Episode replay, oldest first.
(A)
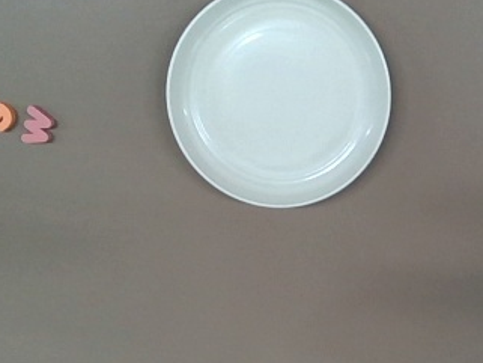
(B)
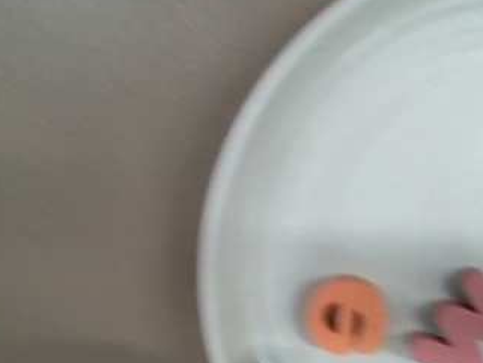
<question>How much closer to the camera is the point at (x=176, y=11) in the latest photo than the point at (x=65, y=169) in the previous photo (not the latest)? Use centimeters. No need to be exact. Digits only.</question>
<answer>39</answer>
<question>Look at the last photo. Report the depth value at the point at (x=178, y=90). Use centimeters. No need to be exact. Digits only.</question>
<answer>20</answer>
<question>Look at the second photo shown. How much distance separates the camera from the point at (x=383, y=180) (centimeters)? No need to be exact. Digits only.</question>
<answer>18</answer>
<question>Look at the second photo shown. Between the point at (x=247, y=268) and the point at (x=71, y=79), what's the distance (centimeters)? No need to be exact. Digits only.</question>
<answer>8</answer>
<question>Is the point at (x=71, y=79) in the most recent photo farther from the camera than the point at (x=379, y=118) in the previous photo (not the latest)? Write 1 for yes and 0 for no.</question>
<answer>0</answer>
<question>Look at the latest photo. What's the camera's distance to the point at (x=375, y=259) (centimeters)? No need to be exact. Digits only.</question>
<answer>19</answer>
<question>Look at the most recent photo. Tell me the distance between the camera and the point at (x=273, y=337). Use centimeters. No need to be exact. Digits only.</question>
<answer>19</answer>
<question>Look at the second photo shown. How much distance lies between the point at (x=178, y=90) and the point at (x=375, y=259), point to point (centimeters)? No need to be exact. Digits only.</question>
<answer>8</answer>
